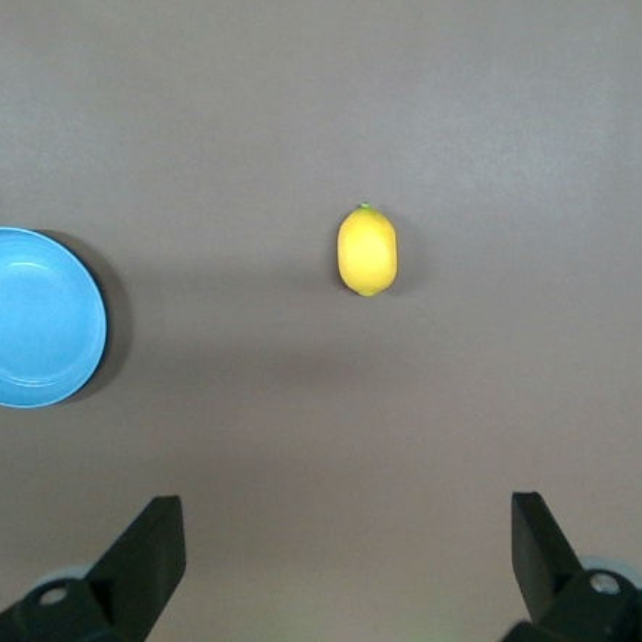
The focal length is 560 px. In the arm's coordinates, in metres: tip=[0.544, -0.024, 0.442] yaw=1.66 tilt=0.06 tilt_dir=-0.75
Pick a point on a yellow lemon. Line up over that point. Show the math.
Yellow lemon: at (368, 256)
Where the gripper would land: (390, 288)
Gap right in the picture ≈ -0.019 m
Gap up in the picture ≈ 0.041 m
Picture right, in the arm's axes = (cos(yaw), sin(yaw)) = (cos(1.66), sin(1.66)) = (-0.089, 0.996)
Picture up, in the arm's axes = (-sin(yaw), cos(yaw)) = (-0.996, -0.089)
Move = gap right × picture right + gap up × picture up = -0.019 × (-0.089, 0.996) + 0.041 × (-0.996, -0.089) = (-0.039, -0.023) m
Target = tip + move = (0.544, -0.024) + (-0.039, -0.023) = (0.505, -0.047) m
Length of the move = √((-0.039)² + (-0.023)²) = 0.045 m
Lined up to begin with (within 0.02 m)? 0.045 ≥ 0.02, so no
